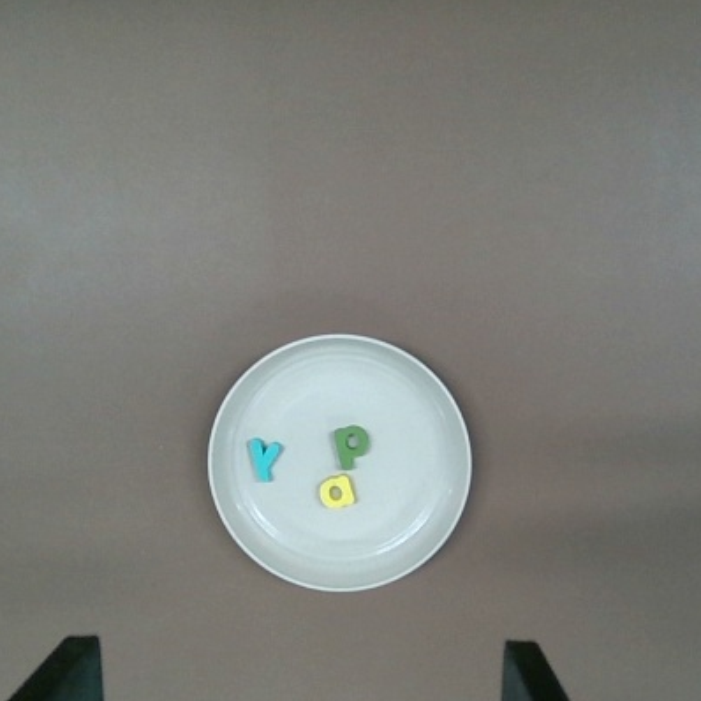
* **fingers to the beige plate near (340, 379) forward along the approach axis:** 36 centimetres
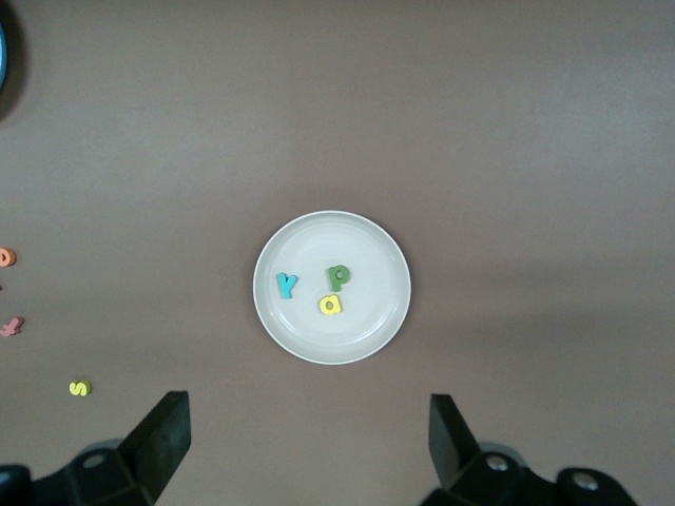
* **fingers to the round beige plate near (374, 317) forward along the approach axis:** 36 centimetres
